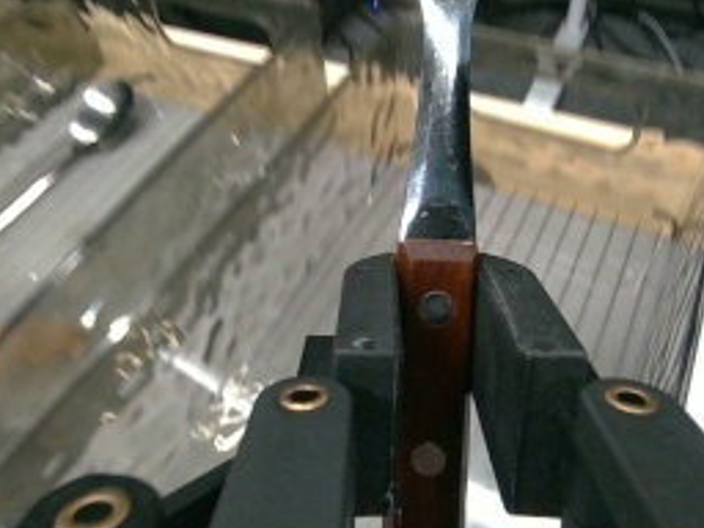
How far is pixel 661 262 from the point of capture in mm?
263

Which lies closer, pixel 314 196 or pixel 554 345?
pixel 554 345

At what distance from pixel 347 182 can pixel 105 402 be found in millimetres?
147

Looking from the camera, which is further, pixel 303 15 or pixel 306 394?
pixel 303 15

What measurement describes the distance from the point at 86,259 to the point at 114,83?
180 mm

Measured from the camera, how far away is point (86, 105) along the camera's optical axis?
0.34 m

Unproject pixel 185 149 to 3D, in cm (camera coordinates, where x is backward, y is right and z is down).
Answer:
(-23.5, -6.5, -4.4)

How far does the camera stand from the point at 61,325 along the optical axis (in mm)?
205

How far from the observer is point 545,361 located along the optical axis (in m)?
0.07

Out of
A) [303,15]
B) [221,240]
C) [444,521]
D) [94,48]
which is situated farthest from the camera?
[94,48]

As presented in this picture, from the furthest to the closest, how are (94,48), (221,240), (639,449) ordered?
(94,48), (221,240), (639,449)

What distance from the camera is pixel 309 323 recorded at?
26.2cm

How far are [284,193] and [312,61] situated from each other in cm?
9.7

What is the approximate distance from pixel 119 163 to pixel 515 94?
0.22 metres

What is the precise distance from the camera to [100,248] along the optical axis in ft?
0.69

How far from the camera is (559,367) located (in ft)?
0.23

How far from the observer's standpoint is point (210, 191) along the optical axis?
0.26 m

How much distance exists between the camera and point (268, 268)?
0.24 m

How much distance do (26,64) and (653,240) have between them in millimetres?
348

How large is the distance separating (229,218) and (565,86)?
15.9 centimetres

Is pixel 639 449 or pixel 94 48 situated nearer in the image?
pixel 639 449

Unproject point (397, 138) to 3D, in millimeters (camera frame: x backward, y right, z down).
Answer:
(-315, 24, -66)

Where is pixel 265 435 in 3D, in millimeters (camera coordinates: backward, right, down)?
(-63, -9, 18)
